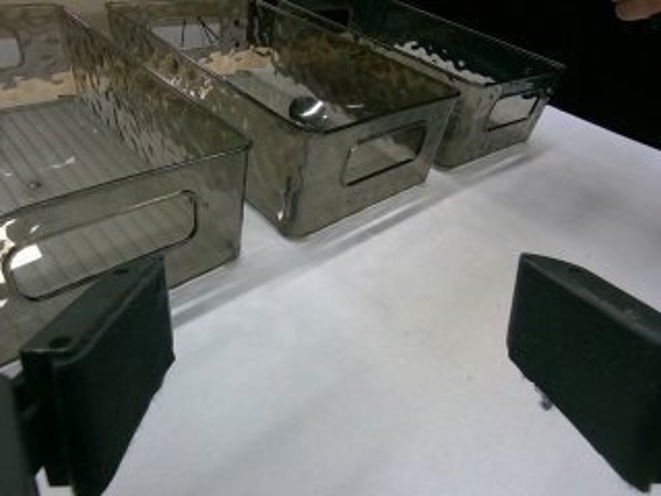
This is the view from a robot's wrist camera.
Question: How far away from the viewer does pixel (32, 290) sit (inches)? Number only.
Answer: 8.5

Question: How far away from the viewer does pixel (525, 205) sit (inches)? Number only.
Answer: 14.9

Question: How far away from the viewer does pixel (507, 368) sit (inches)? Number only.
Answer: 9.5

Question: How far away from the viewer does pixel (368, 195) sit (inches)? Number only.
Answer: 12.6

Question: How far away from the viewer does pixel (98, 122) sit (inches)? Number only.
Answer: 14.1

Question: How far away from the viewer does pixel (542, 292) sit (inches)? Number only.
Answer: 3.6

